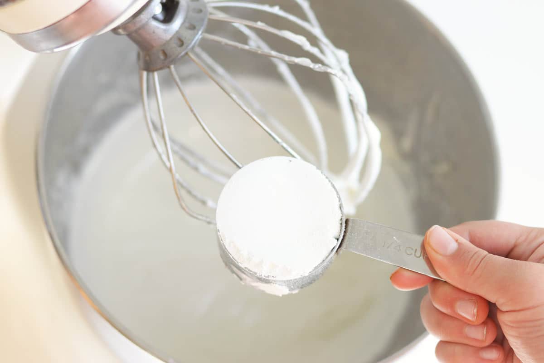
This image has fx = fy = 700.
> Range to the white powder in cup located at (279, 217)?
Close to 30.9 cm.
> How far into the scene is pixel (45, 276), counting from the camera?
Roughly 38.8 cm.
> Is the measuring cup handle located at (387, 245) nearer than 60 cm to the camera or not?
Yes.
